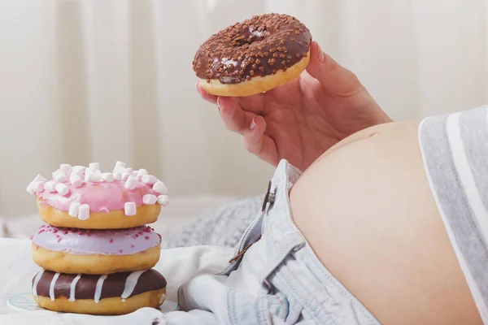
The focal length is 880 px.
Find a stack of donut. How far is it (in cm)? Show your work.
Location: (98, 240)
Opposite edges: (97, 163), (97, 313)
Size in the image = 313 − 163 = 150 px
Actual size ≈ 10.0 cm
Distance = focal length × actual size ÷ size in the image = 880 × 10.0 ÷ 150 = 58.7 cm
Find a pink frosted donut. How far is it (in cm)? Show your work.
Location: (98, 197)
Opposite edges: (27, 189), (167, 197)
Size in the image = √((167 − 27)² + (197 − 189)²) = 140 px
Actual size ≈ 9.4 cm
Distance = focal length × actual size ÷ size in the image = 880 × 9.4 ÷ 140 = 59.1 cm
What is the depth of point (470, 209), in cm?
51.7
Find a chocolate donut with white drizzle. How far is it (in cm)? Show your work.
Location: (98, 291)
Opposite edges: (33, 292), (165, 291)
Size in the image = √((165 − 33)² + (292 − 291)²) = 132 px
Actual size ≈ 8.8 cm
Distance = focal length × actual size ÷ size in the image = 880 × 8.8 ÷ 132 = 58.7 cm
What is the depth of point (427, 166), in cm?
53.7
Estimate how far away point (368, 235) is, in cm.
54.4
